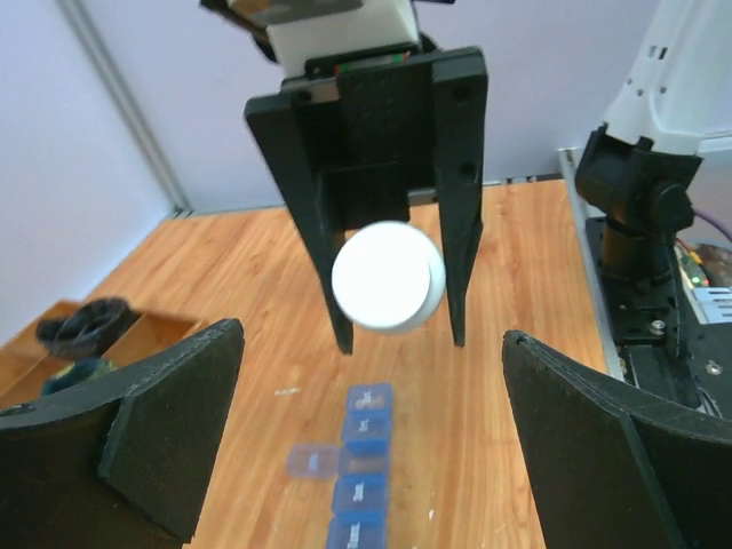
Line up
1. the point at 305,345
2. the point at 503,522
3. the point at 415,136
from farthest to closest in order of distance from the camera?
the point at 305,345 → the point at 503,522 → the point at 415,136

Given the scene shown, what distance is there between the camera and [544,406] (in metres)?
0.110

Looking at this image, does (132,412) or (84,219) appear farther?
(84,219)

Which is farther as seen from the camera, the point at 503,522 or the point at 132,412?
the point at 503,522

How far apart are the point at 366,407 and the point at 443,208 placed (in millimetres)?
233

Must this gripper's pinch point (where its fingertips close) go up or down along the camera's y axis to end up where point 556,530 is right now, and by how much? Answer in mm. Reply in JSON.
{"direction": "down", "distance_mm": 40}

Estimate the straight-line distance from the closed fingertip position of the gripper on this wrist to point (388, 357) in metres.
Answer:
0.307

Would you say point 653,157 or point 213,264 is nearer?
point 653,157

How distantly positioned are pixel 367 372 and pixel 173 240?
501mm

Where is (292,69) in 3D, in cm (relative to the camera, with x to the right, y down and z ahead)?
(-3.5, -9.1, 19.3)

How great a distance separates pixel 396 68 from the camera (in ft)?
0.587

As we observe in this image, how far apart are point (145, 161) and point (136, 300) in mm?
344

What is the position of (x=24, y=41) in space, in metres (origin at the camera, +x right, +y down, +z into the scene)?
(-0.509, -0.346, 0.646)

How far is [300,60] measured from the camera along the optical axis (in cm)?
19.0

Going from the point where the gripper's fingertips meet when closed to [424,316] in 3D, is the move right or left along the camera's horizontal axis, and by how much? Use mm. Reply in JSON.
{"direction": "right", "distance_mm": 22}

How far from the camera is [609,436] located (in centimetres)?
8.0

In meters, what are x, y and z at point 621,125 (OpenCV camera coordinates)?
(0.206, -0.127, 0.367)

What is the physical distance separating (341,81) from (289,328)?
37.2 centimetres

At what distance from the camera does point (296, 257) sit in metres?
0.636

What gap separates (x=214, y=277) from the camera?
644 millimetres

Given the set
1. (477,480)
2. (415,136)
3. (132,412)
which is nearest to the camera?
(132,412)

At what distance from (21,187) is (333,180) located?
25.08 inches

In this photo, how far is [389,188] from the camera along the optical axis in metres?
0.232

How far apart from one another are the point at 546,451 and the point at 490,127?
67.6 cm

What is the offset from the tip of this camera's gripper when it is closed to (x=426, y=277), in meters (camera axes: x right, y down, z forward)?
(0.021, -0.019, 0.022)

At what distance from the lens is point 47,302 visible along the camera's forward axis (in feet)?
2.162

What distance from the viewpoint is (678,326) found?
379 mm
